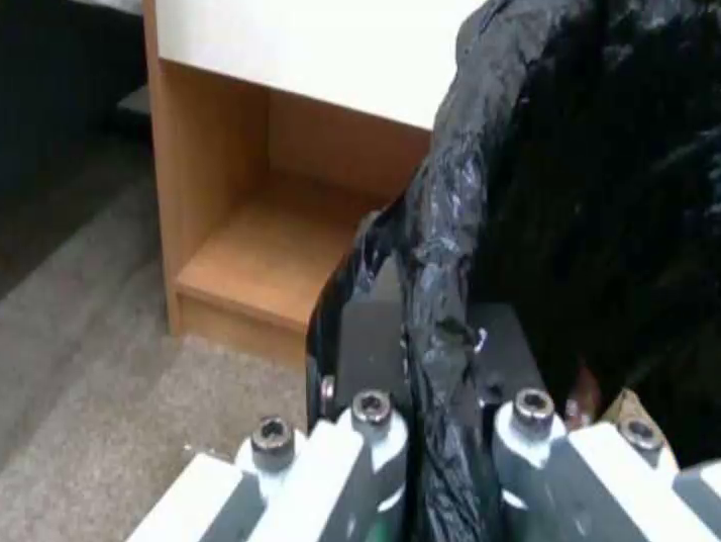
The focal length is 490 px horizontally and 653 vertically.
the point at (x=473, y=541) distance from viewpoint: 8.4 cm.
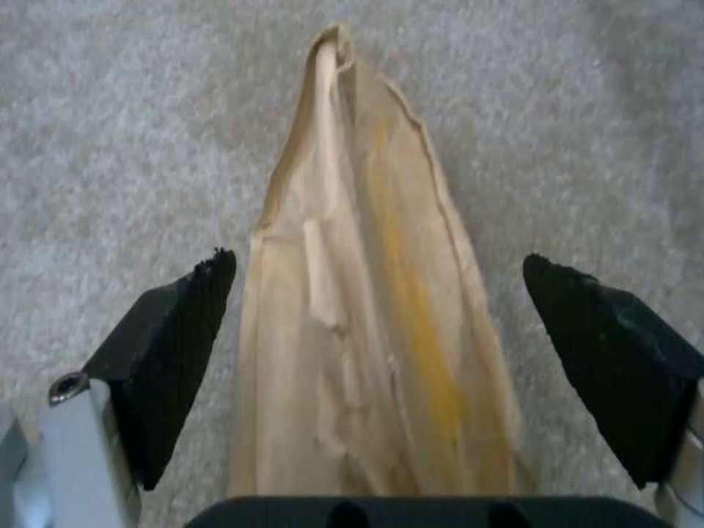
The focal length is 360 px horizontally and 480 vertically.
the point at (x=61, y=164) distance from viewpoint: 19.7 cm.
